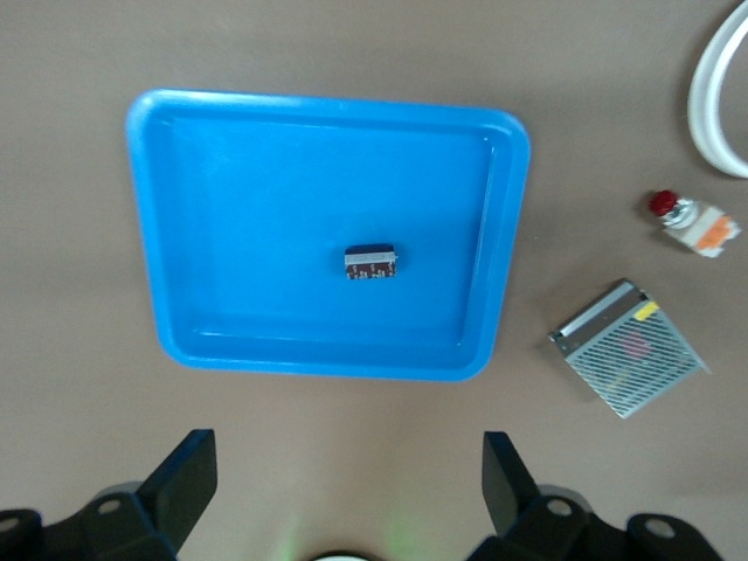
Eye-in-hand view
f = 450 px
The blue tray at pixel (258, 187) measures 336 millimetres across.
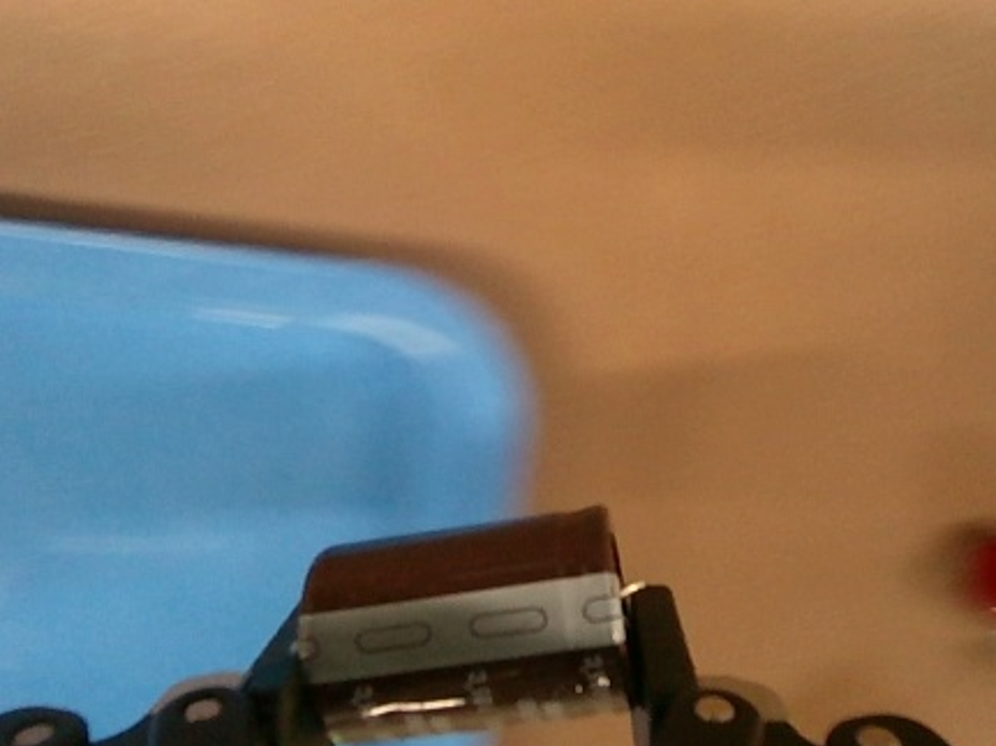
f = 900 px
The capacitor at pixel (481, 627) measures 28 millimetres across.
